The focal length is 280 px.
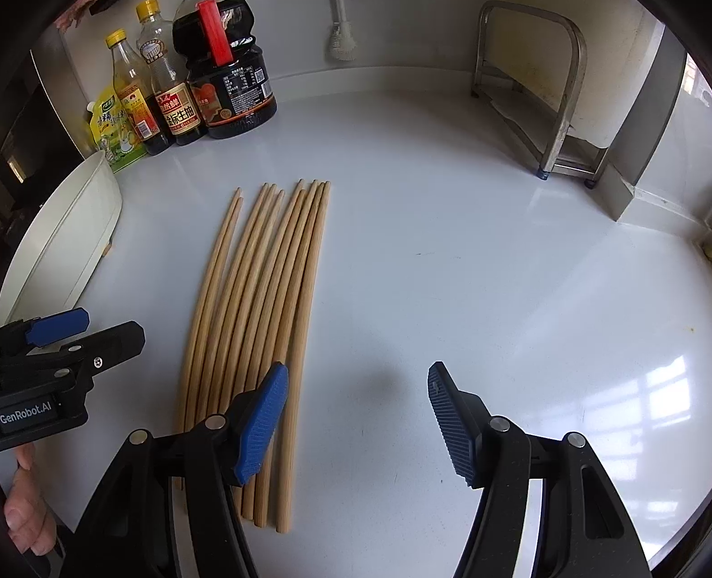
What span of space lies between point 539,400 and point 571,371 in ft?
0.103

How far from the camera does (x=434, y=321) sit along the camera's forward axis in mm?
150

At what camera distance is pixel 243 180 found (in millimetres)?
235

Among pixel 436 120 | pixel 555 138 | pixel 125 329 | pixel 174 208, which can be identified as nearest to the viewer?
pixel 125 329

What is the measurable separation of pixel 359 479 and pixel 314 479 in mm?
22

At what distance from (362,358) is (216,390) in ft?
0.279

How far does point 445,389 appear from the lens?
3.63 inches

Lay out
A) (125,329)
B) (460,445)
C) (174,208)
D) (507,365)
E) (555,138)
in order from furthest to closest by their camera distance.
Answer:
1. (174,208)
2. (555,138)
3. (507,365)
4. (125,329)
5. (460,445)

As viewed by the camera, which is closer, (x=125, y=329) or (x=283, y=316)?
(x=125, y=329)

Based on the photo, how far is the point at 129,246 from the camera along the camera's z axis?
0.707 ft

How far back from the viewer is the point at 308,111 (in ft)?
1.004

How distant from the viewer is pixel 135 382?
0.143 m

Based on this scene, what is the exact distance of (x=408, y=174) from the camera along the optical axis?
21.6cm

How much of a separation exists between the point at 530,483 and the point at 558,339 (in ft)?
0.288

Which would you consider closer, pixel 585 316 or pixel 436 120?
pixel 585 316

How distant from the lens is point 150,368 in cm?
14.8

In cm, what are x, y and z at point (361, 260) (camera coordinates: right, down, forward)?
(0.4, -1.8, 17.5)

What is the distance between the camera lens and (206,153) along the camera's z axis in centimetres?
28.5

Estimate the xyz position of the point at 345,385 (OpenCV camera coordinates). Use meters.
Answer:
(-0.006, 0.049, 0.137)

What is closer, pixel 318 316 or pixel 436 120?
pixel 318 316

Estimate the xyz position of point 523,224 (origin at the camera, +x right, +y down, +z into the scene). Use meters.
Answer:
(0.128, -0.051, 0.181)

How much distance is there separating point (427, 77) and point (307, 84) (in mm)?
172

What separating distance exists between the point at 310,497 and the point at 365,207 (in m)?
0.189
